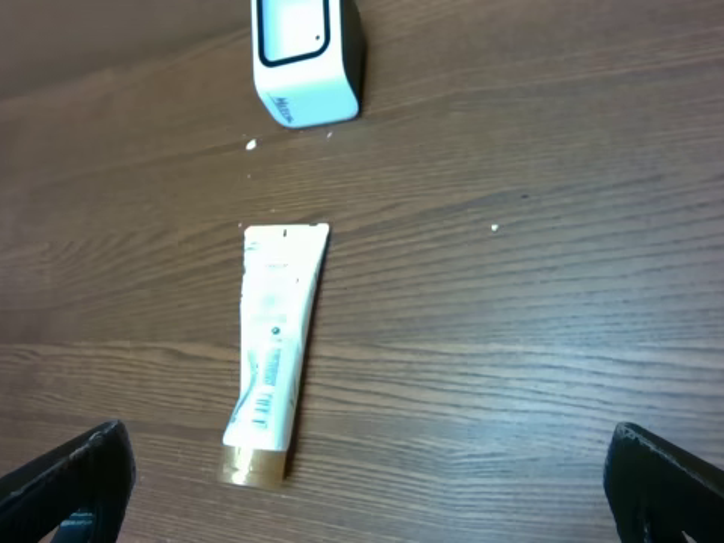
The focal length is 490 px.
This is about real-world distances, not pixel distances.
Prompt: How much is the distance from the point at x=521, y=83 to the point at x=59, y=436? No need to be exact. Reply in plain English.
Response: The distance from the point at x=521, y=83 to the point at x=59, y=436 is 54 cm.

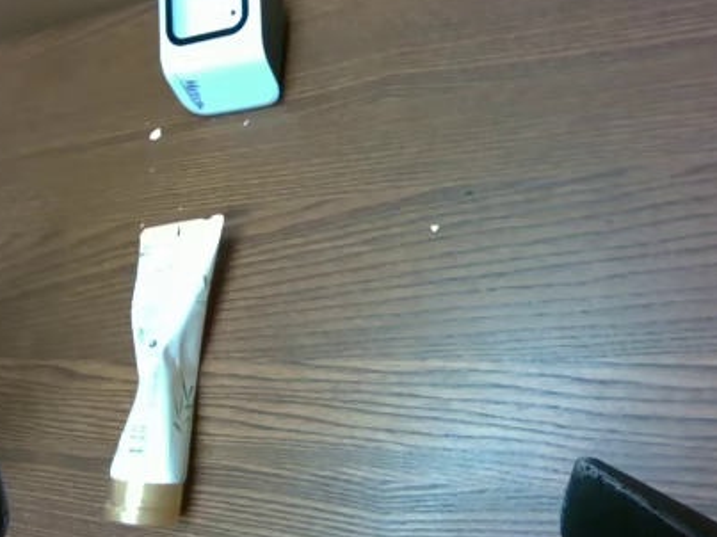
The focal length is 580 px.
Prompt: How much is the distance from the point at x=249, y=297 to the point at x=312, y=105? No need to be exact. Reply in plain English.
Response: The distance from the point at x=249, y=297 to the point at x=312, y=105 is 16 cm.

